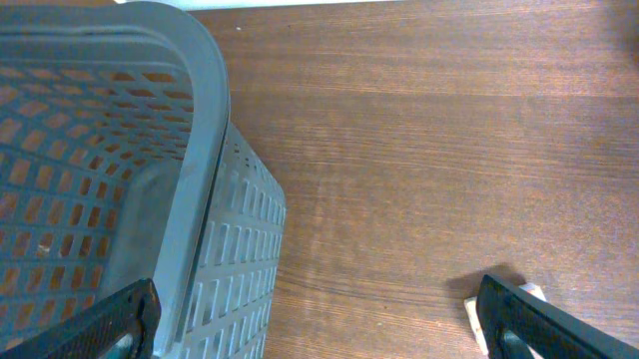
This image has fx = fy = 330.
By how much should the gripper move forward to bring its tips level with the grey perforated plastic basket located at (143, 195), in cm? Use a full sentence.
The axial distance from the jaws to the grey perforated plastic basket located at (143, 195) is 32.5 cm.
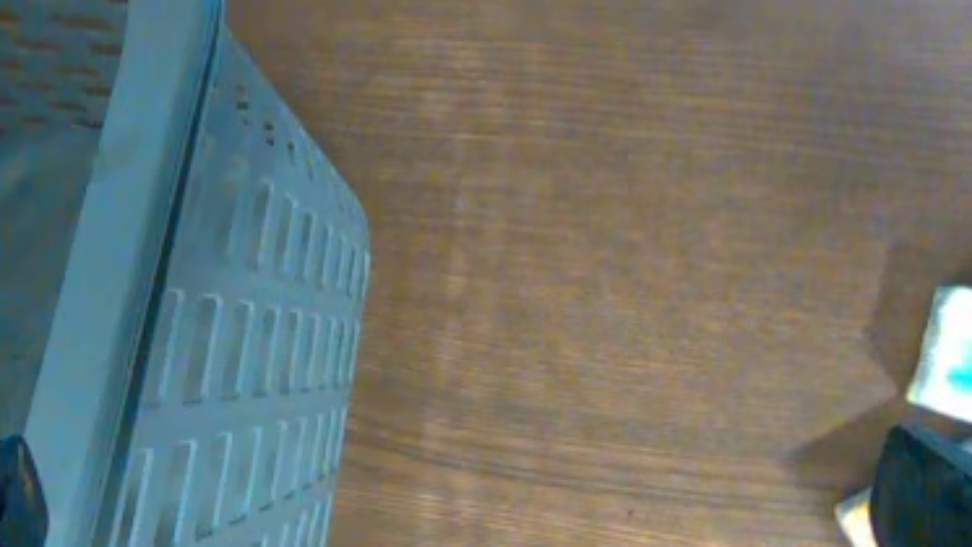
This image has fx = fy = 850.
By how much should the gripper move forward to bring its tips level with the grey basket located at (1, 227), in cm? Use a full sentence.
The axial distance from the jaws to the grey basket located at (1, 227) is 32.2 cm.
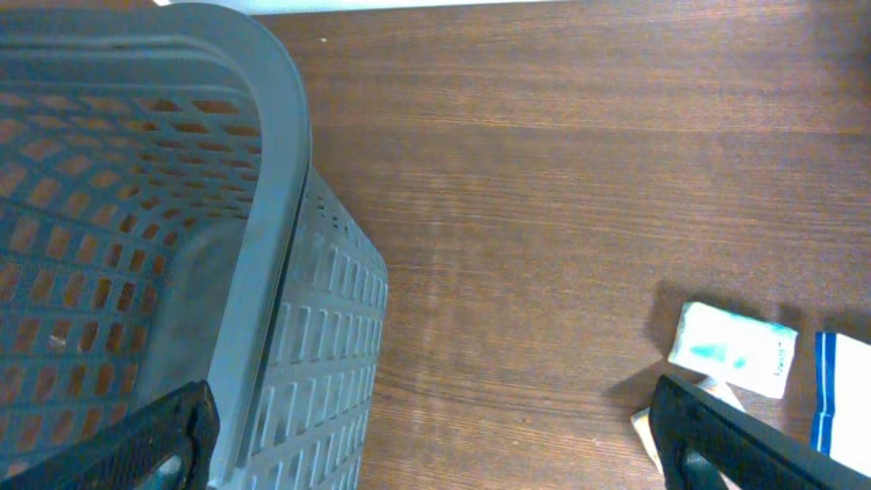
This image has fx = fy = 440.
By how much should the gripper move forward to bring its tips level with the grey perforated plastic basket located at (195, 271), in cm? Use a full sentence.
The axial distance from the jaws to the grey perforated plastic basket located at (195, 271) is 32.3 cm.
